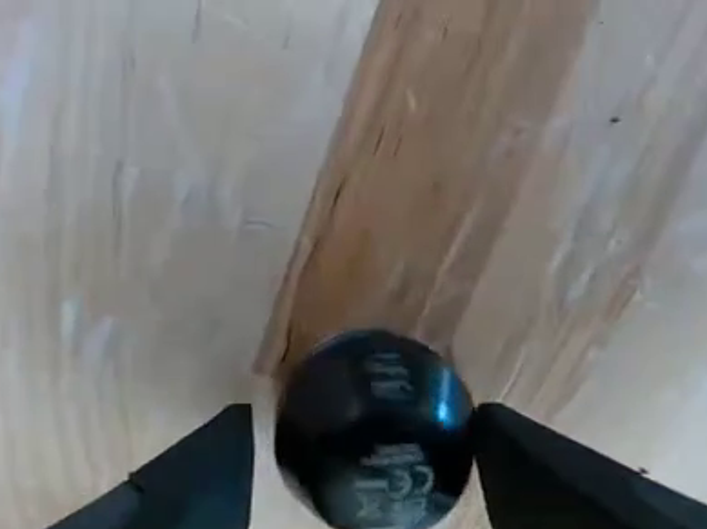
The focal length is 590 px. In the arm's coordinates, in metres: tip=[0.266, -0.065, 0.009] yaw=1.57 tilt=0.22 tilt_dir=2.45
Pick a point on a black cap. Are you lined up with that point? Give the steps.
Black cap: at (375, 437)
Spot straight below the gripper: (371, 434)
Gap right in the picture ~ -0.003 m
Gap up in the picture ~ 0.006 m
Picture right, in the arm's axes = (cos(yaw), sin(yaw)) = (cos(1.57), sin(1.57)) = (0.001, 1.000)
Picture up, in the arm's axes = (-sin(yaw), cos(yaw)) = (-1.000, 0.001)
Move = gap right * picture right + gap up * picture up = -0.003 * (0.001, 1.000) + 0.006 * (-1.000, 0.001) = (-0.006, -0.003) m
Goal = tip + move = (0.266, -0.065) + (-0.006, -0.003) = (0.260, -0.068) m
Length of the move = sqrt((-0.006)**2 + (-0.003)**2) = 0.007 m
Lined up (within 0.02 m)? 0.007 < 0.02, so yes
